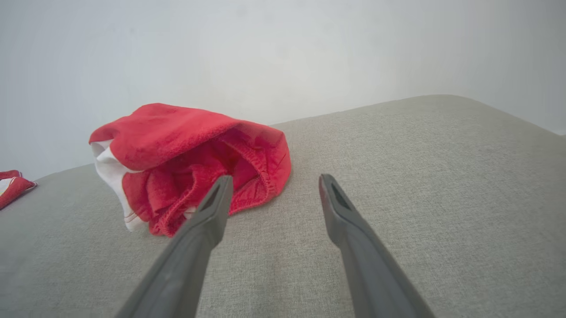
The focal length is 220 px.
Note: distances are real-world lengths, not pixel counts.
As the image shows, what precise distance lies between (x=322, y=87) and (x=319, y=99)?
0.03m

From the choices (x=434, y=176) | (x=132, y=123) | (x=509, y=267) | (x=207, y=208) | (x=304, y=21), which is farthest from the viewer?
(x=304, y=21)

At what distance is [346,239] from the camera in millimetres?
77

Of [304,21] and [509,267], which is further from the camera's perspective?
[304,21]

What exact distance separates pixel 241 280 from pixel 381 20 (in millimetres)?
620

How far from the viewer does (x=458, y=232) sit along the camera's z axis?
0.18 meters

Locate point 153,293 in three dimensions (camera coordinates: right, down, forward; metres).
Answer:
(-0.034, 0.031, 0.056)

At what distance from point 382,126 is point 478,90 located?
1.560ft

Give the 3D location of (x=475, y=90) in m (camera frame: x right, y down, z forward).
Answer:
(0.527, -0.237, 0.579)

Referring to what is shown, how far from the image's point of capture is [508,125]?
291mm

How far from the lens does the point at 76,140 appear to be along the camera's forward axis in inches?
26.32

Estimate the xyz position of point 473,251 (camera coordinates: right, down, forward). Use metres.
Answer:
(0.146, 0.058, 0.163)

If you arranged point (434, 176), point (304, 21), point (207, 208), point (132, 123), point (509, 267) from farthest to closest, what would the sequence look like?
point (304, 21)
point (434, 176)
point (132, 123)
point (509, 267)
point (207, 208)

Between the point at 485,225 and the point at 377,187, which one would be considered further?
the point at 377,187

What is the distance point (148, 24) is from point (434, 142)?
652 mm

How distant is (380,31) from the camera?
51.5 cm

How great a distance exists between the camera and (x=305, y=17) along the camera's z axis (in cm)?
50.3

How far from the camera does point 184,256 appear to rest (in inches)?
2.67

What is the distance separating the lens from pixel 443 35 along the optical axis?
51.4 centimetres

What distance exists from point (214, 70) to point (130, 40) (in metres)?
0.21

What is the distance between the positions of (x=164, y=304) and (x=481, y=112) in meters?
0.47

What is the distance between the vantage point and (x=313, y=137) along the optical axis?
356 mm

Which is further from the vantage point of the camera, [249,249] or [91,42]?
[91,42]
